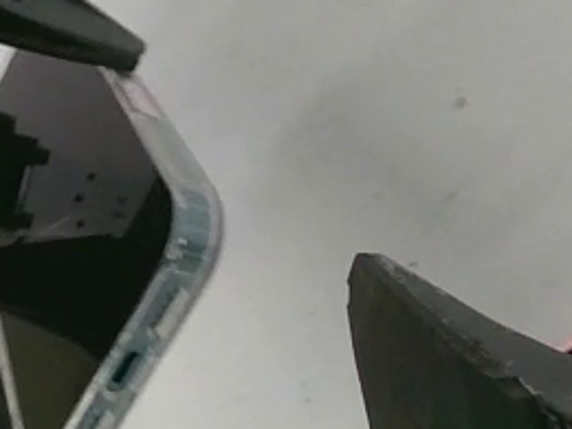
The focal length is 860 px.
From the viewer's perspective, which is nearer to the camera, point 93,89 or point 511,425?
point 511,425

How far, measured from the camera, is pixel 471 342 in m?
0.105

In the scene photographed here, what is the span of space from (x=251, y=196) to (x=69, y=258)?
176 millimetres

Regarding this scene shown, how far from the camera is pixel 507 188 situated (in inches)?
12.38

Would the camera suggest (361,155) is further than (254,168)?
No

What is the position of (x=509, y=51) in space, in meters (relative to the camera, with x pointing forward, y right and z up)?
(0.328, 0.081, 0.060)

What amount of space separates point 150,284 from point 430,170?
18.3 centimetres

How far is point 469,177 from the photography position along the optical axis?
0.323 meters

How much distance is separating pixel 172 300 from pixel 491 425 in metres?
0.088

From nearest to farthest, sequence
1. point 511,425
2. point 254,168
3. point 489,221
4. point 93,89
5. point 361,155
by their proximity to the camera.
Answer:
1. point 511,425
2. point 93,89
3. point 489,221
4. point 361,155
5. point 254,168

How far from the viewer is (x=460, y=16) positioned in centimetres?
34.2

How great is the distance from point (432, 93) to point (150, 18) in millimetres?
167

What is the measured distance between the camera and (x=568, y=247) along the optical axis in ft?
0.979

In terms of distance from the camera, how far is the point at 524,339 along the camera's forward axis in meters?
0.107

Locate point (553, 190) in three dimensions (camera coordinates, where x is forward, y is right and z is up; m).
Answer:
(0.306, 0.089, 0.009)

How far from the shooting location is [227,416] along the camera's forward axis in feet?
1.142

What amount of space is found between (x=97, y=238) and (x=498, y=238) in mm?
165

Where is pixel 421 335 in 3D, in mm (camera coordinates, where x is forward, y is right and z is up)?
(113, 17, -15)

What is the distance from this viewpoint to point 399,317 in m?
0.123

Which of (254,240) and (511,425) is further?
(254,240)

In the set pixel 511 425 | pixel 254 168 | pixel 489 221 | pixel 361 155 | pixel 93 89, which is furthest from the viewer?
pixel 254 168

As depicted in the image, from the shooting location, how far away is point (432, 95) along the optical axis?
33.9 centimetres

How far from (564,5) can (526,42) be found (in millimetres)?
18
